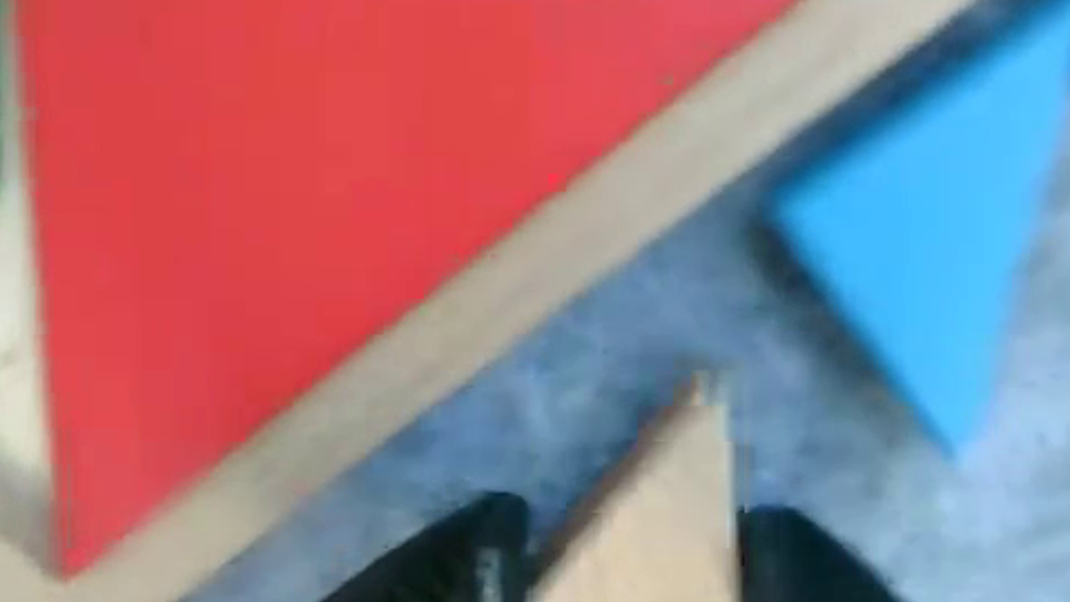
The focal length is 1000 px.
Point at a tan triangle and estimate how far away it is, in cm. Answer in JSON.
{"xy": [643, 589], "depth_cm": 10.9}
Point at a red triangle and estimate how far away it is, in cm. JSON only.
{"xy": [295, 112], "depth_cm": 8.8}
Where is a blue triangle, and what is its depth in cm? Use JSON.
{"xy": [910, 224], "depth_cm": 9.6}
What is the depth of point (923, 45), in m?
0.097
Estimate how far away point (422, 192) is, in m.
0.091
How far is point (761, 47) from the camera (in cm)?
8.6
